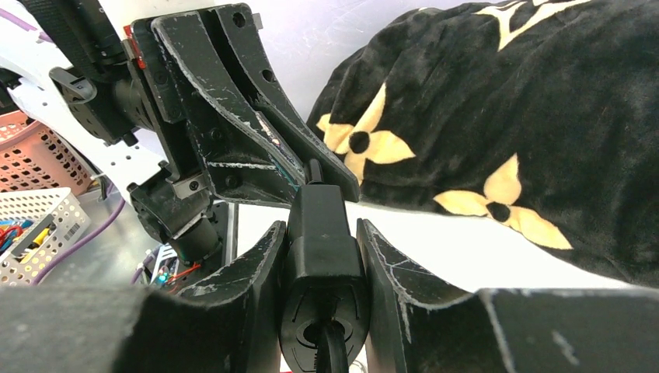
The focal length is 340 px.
* **point (526,266) distance from viewpoint (centimetres):** 38
* **depth to point (370,146) (centimetres):** 45
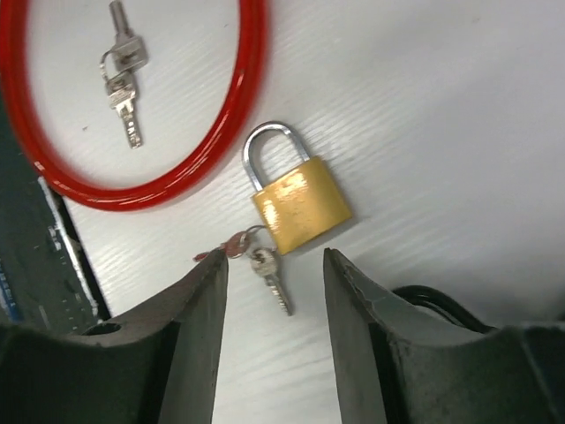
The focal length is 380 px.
* **point (440,74) distance from viewpoint (centimetres):** 16
* **depth to point (432,270) (centimetres):** 16
